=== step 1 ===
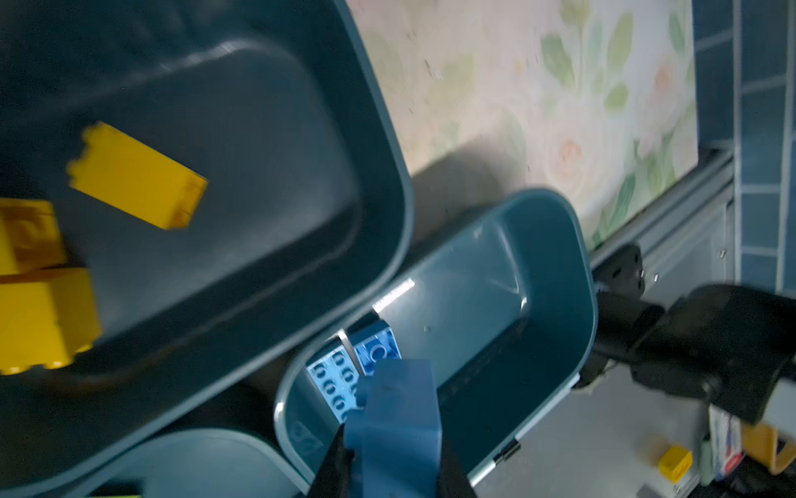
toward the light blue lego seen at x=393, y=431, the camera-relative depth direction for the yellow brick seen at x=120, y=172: closer
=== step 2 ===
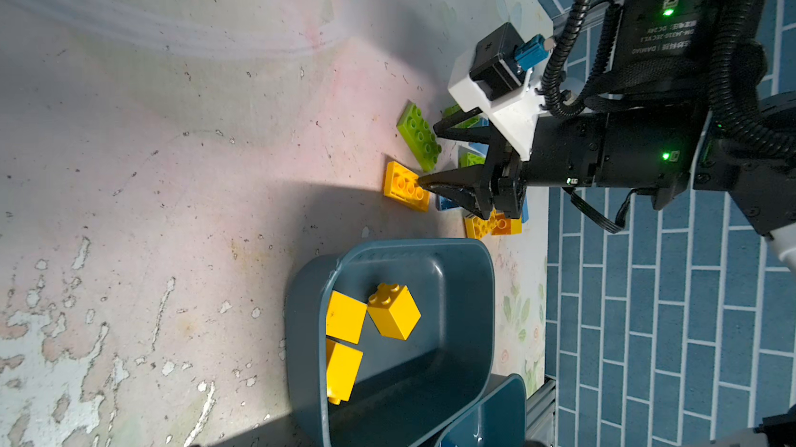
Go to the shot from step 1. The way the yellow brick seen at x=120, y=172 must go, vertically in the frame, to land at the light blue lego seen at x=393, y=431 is down.
